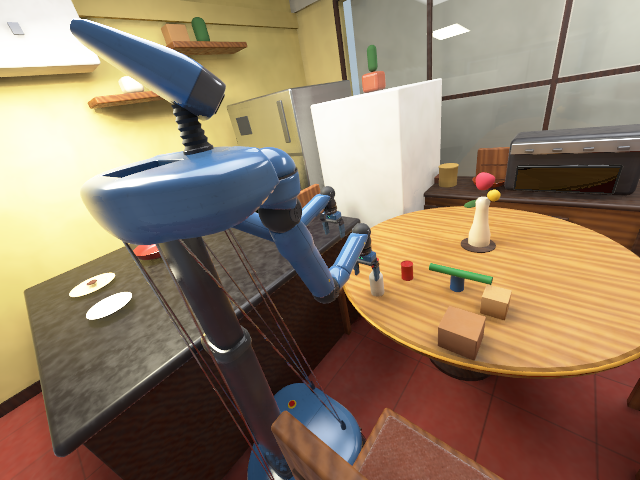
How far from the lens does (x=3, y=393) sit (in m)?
2.10

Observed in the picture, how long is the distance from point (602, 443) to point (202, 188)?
2104 mm

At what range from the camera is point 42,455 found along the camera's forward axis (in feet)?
5.81

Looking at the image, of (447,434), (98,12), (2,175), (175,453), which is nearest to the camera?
(175,453)

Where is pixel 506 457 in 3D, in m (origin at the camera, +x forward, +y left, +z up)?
(1.328, -0.929, -1.084)

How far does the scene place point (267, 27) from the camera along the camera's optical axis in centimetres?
327.4

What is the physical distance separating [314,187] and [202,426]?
1684 millimetres

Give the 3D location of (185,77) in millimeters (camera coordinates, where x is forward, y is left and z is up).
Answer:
(573, 289, 349)

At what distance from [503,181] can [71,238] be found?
3664 millimetres

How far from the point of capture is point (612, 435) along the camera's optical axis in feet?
4.36

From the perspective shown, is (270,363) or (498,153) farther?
(498,153)

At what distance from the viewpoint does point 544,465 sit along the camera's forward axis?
4.189 feet

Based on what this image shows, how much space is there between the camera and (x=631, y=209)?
162.1cm

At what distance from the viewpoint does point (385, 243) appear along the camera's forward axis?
1786 millimetres

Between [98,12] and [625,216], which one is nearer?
[625,216]

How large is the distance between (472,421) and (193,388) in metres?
1.50

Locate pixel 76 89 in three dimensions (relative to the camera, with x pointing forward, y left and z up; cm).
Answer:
(211.6, 193.3, 119.5)

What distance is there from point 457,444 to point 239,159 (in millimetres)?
1768

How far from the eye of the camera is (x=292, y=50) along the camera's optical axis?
3.62m

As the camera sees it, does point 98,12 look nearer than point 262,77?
Yes

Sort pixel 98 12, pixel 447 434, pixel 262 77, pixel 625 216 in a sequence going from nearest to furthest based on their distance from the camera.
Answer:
pixel 447 434
pixel 625 216
pixel 98 12
pixel 262 77

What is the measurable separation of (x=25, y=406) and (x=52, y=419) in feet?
6.51

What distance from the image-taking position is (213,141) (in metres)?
3.01
